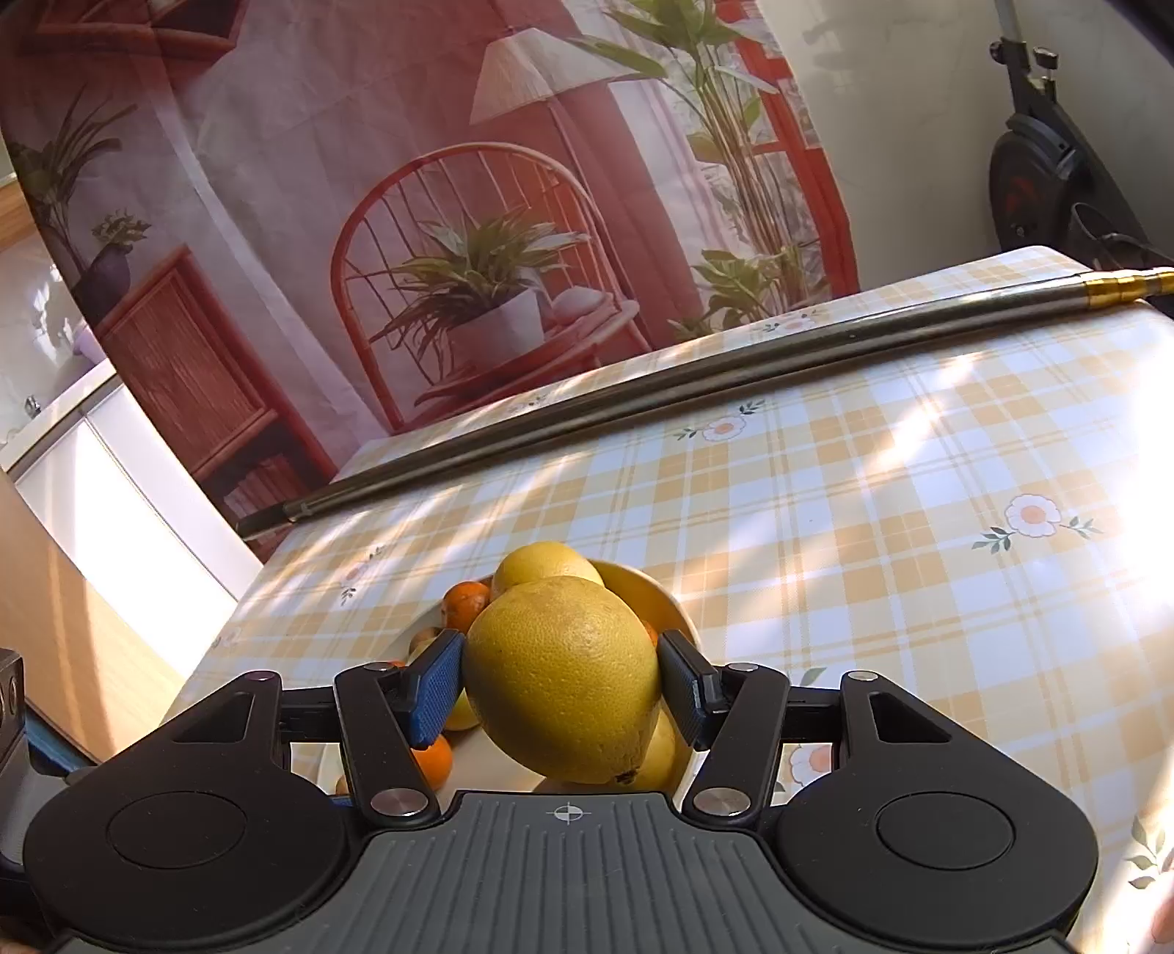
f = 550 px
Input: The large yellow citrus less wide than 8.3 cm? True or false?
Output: True
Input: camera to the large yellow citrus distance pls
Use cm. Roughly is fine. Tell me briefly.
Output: From where the picture was taken, the large yellow citrus is about 11 cm away.
